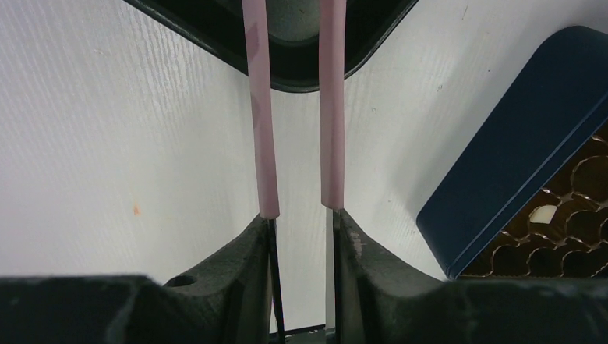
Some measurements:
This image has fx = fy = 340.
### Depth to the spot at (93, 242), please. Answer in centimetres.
23.3 cm

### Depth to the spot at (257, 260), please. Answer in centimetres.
8.7 cm

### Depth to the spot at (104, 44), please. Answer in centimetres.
15.6 cm

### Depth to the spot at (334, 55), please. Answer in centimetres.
11.0 cm

